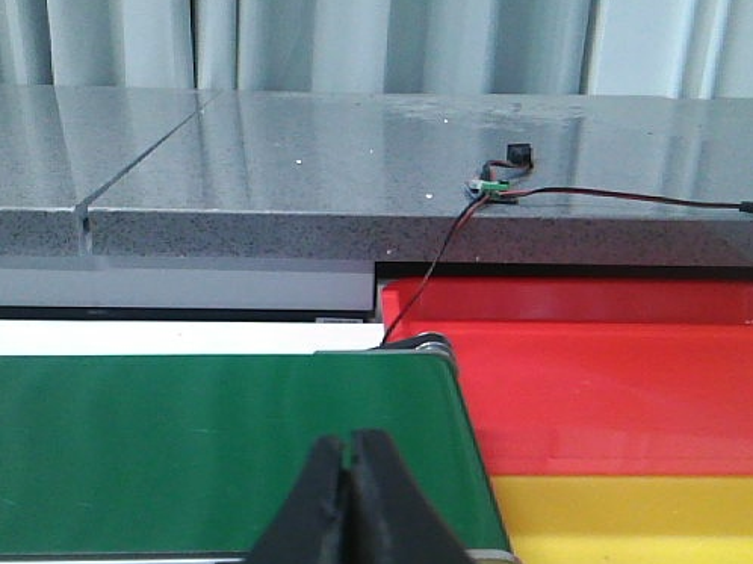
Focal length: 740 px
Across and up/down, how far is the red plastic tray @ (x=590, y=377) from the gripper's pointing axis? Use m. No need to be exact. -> 0.16 m right and 0.17 m down
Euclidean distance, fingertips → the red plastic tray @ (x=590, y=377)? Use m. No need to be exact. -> around 0.44 m
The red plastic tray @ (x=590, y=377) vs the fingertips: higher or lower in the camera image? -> higher
